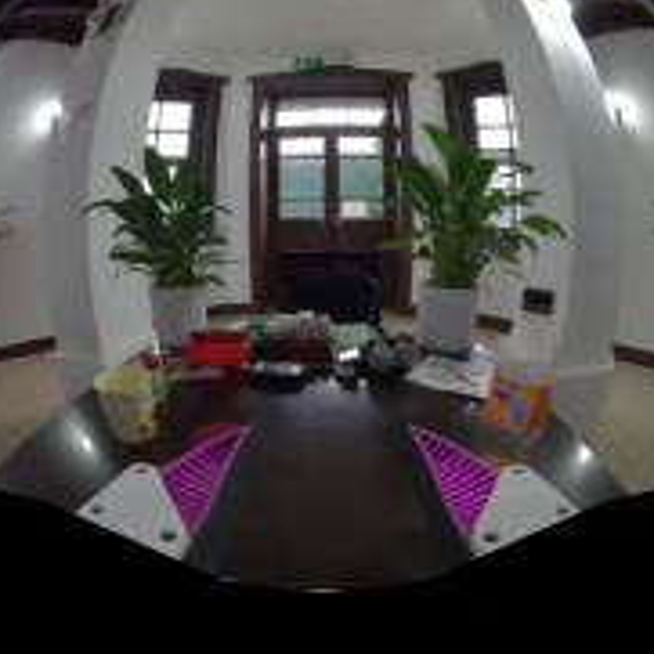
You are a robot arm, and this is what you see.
I want to know how far the dark counter at column 301, row 446 is from the dark door at column 323, row 164. Reply in plain English.
They're about 3.636 metres apart.
Is the dark door at column 323, row 164 nearer to the camera than the surface at column 467, row 160, or the other way round? Reply in plain English.
Closer: the surface at column 467, row 160
am i right that the dark counter at column 301, row 446 is further from camera than the surface at column 247, row 222
no
Quick one: the surface at column 543, row 388 or the surface at column 576, row 175, which is farther out from the camera? Reply in plain English.
The surface at column 576, row 175, I'd say.
The surface at column 399, row 392 and the surface at column 420, row 121: which of them is farther from the lens? Reply in plain English.
The surface at column 420, row 121 is more distant.
